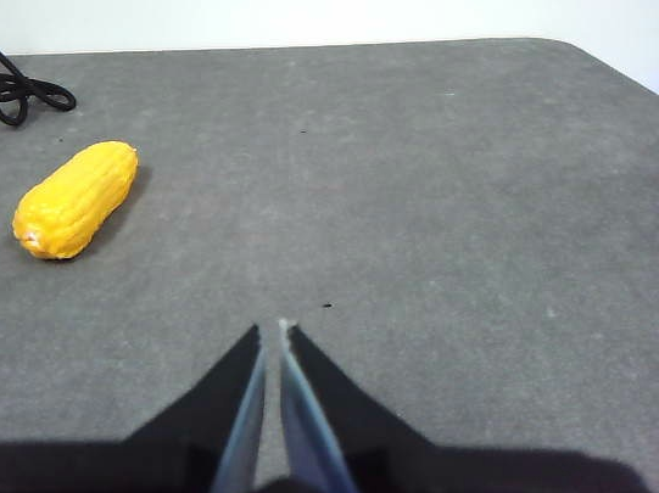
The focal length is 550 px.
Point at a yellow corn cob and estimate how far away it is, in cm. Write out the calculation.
Pixel: (59, 214)
Edge pixels: (53, 173), (103, 222)
Span in the image = √((103 − 53)² + (222 − 173)²) = 70 px
Real span ≈ 4.4 cm
Distance from the camera = focal length × real span / span in the image = 550 × 4.4 / 70 = 34.6 cm
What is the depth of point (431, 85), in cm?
59.1
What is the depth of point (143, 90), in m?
0.60
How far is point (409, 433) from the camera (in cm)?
8.1
